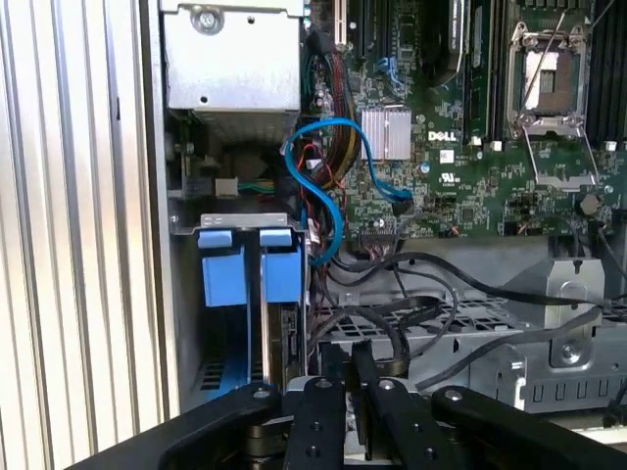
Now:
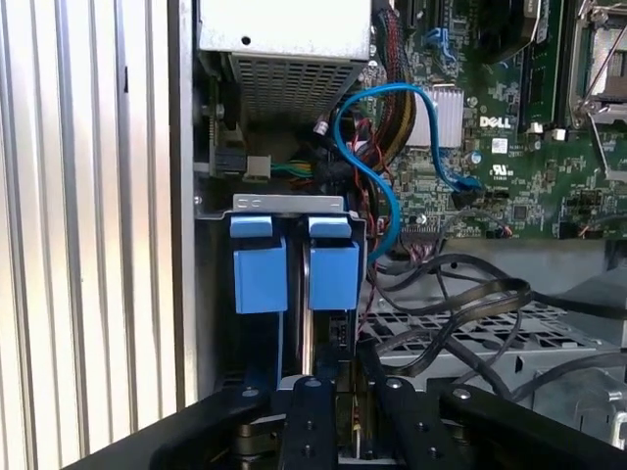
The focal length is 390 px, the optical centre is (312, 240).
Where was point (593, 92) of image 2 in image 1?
[527, 107]
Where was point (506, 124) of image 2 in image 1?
[452, 137]
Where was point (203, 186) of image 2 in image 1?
[181, 206]
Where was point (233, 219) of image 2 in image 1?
[201, 234]
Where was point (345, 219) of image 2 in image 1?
[288, 231]
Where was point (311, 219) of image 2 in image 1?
[261, 232]
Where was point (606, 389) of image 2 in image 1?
[512, 360]
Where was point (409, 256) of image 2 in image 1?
[368, 255]
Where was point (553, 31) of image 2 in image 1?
[484, 58]
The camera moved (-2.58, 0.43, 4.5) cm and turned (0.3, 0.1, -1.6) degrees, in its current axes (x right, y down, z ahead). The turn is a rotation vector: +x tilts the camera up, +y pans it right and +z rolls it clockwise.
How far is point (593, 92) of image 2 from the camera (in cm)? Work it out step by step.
Same point in image 1: (527, 107)
Lens distortion: small
Without the rotation = (527, 107) rotated by (-0.3, -0.1, 1.6) degrees = (529, 115)
Parallax in x = 529 - 593 = -64 px
Pixels from centre = 529 - 312 = 217 px
Depth = (focal length * move right - pixels from centre * move ahead) / parallax = (390 * (-2.58) - 217 * 4.5) / (-64) = (-1006.2 - 976.5) / (-64) = -1982.7 / (-64) = 31.0 cm
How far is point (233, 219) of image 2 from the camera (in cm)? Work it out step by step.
Same point in image 1: (201, 234)
Lens distortion: small
Without the rotation = (201, 234) rotated by (-0.3, -0.1, 1.6) degrees = (200, 233)
Parallax in x = 200 - 233 = -33 px
Pixels from centre = 200 - 312 = -112 px
Depth = (focal length * move right - pixels from centre * move ahead) / parallax = (390 * (-2.58) - (-112) * 4.5) / (-33) = (-1006.2 - (-504)) / (-33) = -502.2 / (-33) = 15.2 cm
